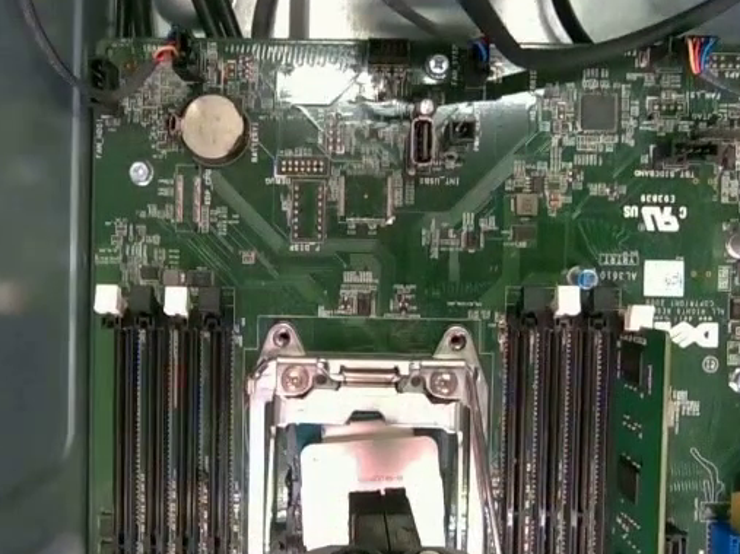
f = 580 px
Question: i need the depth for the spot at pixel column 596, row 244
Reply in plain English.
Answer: Looking through the camera, the spot at pixel column 596, row 244 is about 188mm away.

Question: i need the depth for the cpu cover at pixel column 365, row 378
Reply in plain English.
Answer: Looking through the camera, the cpu cover at pixel column 365, row 378 is about 181mm away.

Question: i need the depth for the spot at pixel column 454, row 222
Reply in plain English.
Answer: Looking through the camera, the spot at pixel column 454, row 222 is about 186mm away.

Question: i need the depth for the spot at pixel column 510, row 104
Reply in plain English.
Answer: Looking through the camera, the spot at pixel column 510, row 104 is about 187mm away.

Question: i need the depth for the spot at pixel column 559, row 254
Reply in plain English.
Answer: Looking through the camera, the spot at pixel column 559, row 254 is about 187mm away.

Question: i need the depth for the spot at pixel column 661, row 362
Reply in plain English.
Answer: Looking through the camera, the spot at pixel column 661, row 362 is about 157mm away.

